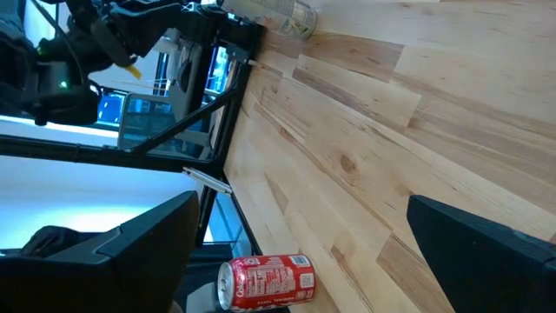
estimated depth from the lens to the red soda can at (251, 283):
33.8 cm.
